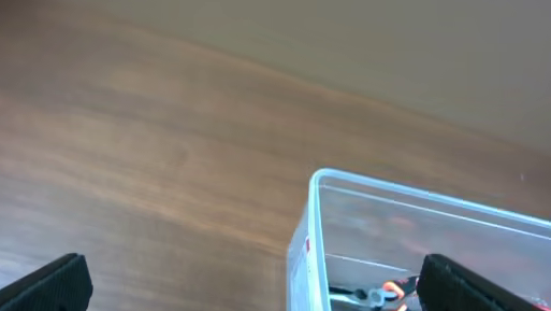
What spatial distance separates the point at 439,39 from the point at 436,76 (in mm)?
68

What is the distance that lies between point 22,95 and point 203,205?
0.838ft

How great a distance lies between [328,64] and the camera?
61.8 cm

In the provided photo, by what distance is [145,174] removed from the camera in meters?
0.35

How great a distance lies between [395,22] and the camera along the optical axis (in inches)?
22.19

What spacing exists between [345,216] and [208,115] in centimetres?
23.6

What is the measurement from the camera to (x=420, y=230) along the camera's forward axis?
1.099 ft

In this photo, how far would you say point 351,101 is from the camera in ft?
2.02

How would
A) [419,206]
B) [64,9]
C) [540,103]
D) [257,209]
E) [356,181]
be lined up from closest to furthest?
[356,181] < [419,206] < [257,209] < [64,9] < [540,103]

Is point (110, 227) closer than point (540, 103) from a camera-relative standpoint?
Yes

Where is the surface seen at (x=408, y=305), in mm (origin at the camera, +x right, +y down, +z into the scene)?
(123, 138, 331)

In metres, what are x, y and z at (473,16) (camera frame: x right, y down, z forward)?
(0.307, -0.216, 0.549)

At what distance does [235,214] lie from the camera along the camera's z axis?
351mm

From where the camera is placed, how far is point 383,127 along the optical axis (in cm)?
57.9

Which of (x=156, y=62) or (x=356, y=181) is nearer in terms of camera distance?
(x=356, y=181)

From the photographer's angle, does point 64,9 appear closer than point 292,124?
No

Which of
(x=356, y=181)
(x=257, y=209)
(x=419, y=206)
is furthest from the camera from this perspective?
(x=257, y=209)

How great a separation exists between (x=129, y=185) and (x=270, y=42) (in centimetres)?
37.3

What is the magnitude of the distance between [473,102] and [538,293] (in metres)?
0.36

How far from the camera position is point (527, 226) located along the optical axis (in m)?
0.33

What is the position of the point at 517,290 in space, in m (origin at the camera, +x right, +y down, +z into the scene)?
(0.259, 0.144, 0.387)

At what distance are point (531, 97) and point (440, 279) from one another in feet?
2.24

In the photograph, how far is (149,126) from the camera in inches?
16.18
